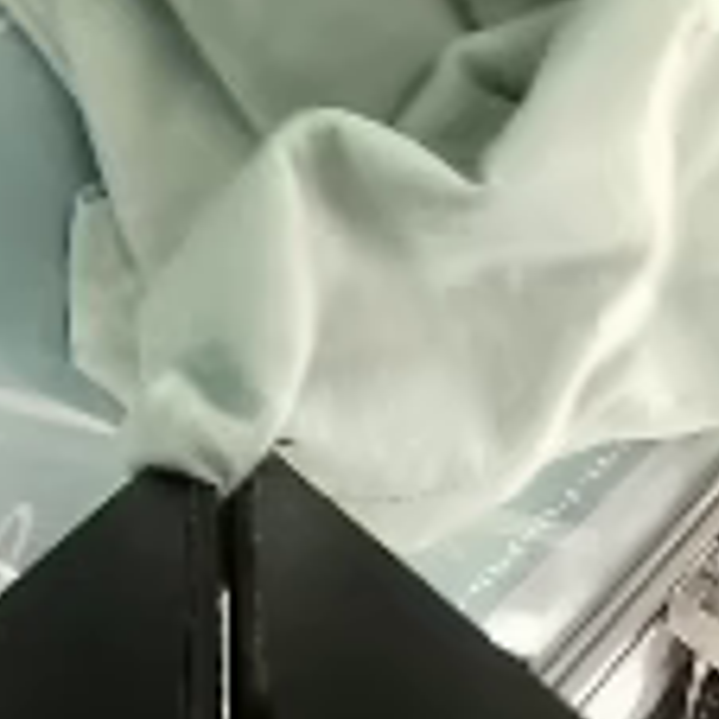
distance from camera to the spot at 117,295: 253 mm
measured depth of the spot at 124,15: 223 mm
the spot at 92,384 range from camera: 267 mm
